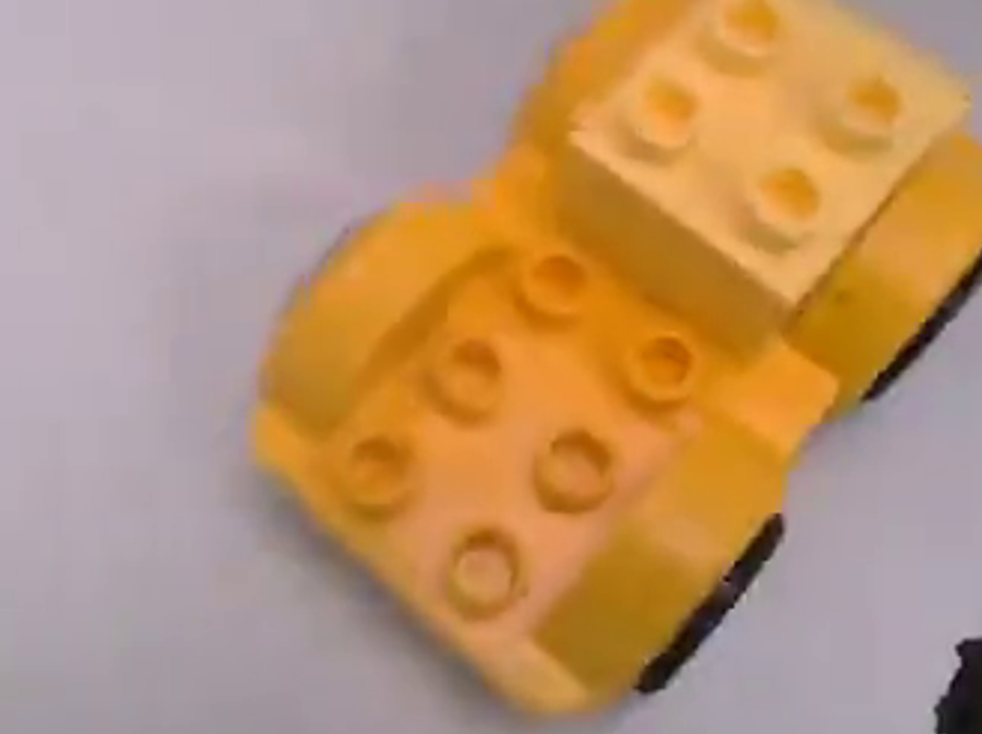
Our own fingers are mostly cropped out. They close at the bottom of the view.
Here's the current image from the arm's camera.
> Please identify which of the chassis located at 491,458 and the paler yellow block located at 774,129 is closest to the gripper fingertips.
The chassis.
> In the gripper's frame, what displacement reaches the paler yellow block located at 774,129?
4.6 cm to the right, 2.9 cm up and 6.1 cm forward.
